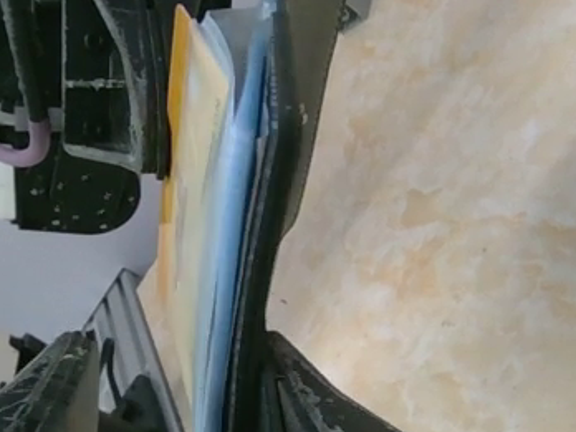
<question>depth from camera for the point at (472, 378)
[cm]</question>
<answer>36.6 cm</answer>
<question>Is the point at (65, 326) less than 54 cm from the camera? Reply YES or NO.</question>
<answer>NO</answer>
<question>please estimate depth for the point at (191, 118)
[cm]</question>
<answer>15.9 cm</answer>
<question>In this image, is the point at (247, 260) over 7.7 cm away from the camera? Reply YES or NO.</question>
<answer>YES</answer>
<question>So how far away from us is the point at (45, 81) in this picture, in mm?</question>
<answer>264 mm</answer>
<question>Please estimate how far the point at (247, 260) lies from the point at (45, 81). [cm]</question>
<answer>17.9 cm</answer>
